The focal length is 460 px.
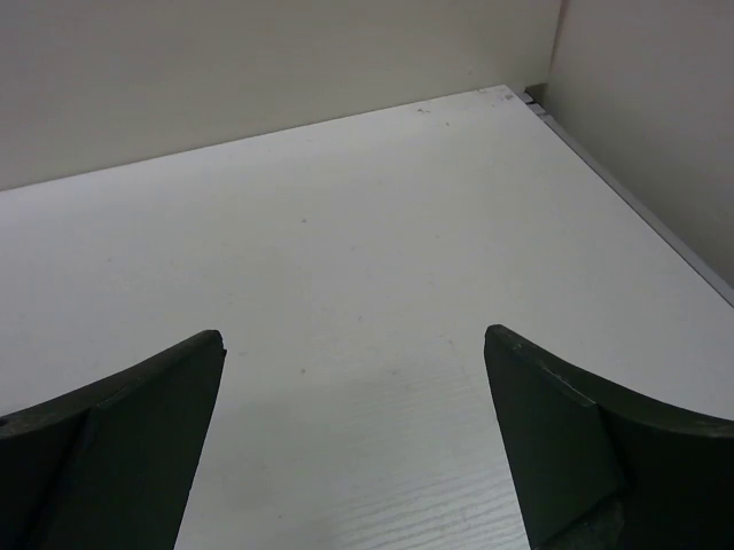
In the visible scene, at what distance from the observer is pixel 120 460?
89 millimetres

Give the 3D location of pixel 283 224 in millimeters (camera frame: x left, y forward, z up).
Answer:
(75, 401, 48)

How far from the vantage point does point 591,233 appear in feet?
1.17

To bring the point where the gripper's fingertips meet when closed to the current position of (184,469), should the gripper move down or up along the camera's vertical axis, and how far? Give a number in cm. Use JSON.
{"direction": "down", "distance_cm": 3.1}

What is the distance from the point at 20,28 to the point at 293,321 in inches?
14.62

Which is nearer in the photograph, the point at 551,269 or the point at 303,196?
the point at 551,269

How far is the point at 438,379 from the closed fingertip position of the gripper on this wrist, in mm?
148

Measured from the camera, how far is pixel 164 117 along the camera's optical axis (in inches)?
19.06

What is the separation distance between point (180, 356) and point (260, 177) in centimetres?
36.5

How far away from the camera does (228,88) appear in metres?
0.48

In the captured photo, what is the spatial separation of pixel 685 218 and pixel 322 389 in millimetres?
338

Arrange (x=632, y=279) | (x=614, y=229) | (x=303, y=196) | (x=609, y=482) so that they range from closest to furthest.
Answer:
(x=609, y=482), (x=632, y=279), (x=614, y=229), (x=303, y=196)

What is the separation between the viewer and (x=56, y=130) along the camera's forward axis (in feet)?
1.54

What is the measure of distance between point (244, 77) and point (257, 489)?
15.93 inches

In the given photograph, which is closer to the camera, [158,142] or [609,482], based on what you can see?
[609,482]

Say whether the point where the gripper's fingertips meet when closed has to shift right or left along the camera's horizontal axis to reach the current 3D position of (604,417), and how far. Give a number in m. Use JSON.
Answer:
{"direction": "right", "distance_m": 0.044}

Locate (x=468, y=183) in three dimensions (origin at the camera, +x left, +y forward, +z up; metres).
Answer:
(-0.090, 0.413, 0.086)

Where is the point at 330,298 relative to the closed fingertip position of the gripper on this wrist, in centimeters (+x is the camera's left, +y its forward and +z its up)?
(2.3, 18.7, 0.4)

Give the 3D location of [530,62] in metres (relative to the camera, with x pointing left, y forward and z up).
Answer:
(-0.190, 0.528, 0.254)

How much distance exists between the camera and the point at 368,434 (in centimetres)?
26.3

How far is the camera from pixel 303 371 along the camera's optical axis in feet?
0.97

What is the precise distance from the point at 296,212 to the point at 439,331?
0.18 meters

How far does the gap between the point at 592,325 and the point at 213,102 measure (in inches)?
16.82

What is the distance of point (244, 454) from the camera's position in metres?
0.26

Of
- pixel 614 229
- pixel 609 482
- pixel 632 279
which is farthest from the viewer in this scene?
pixel 614 229

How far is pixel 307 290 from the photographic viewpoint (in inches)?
13.55

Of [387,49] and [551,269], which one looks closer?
[551,269]
